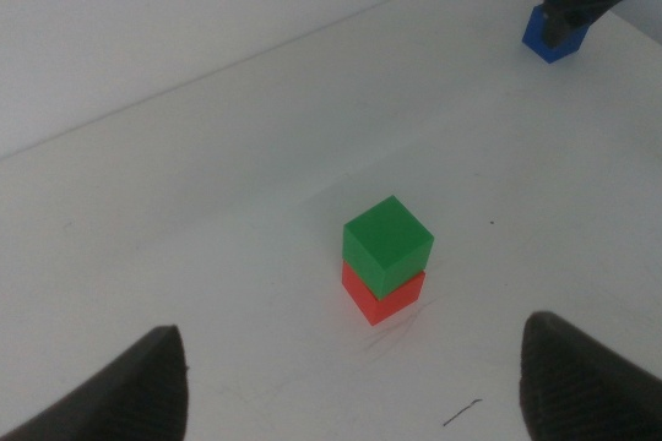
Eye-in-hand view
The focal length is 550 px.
Question: Tell me the width of the green cube at x=388, y=240 in the real world. Answer in millimetres.
Answer: Roughly 66 mm.

Question: What's the z-distance of the green cube at x=388, y=240 from the camera? Answer in millimetres.
Answer: Roughly 410 mm.

